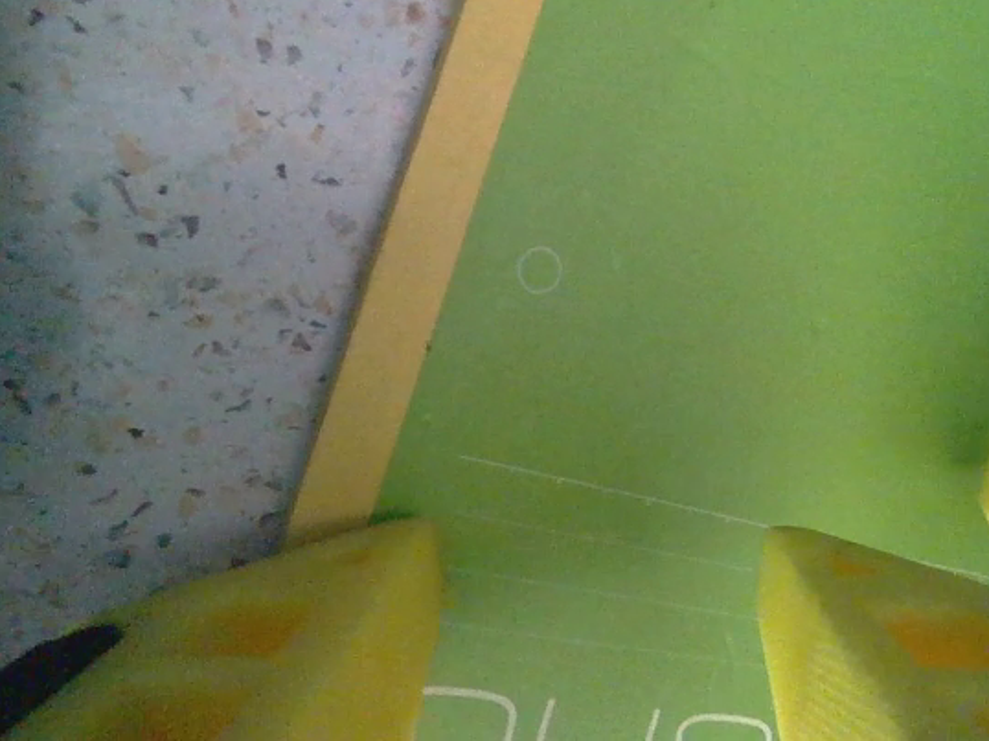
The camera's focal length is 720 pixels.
### Seen by the camera, which item is not farther right, the yellow-orange book at pixel x=442, y=227 or the lime-green book at pixel x=807, y=227?
the yellow-orange book

### If some code reports x(the yellow-orange book at pixel x=442, y=227) < x(the lime-green book at pixel x=807, y=227) for this photo, which way across the image, left or right, does its x-axis run?
right

